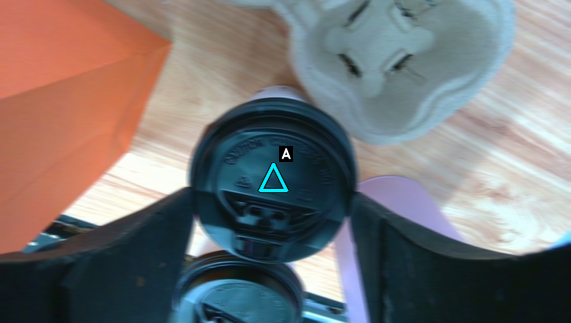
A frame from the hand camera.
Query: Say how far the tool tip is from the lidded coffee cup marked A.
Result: 18 millimeters
